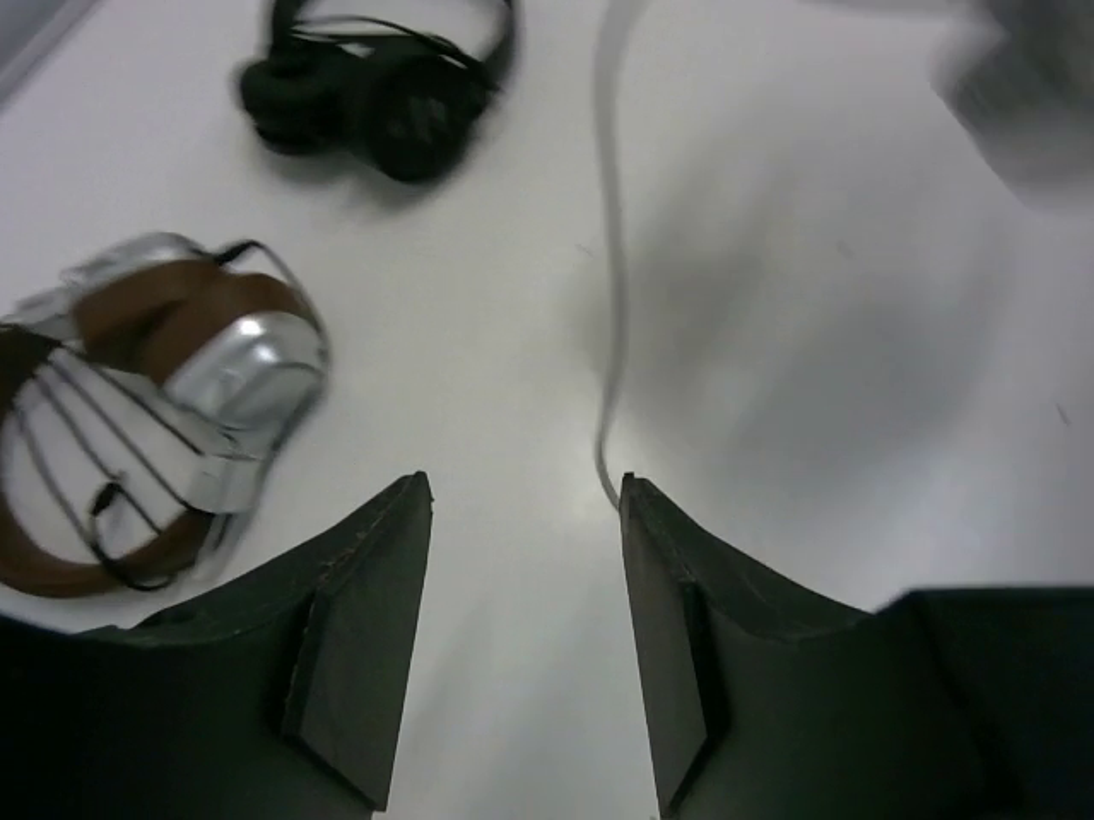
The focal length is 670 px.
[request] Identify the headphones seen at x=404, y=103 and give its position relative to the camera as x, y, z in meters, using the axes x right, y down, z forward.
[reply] (-0.076, -0.156, 0.338)
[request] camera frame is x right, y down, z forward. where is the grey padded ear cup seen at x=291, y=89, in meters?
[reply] (-0.136, -0.166, 0.344)
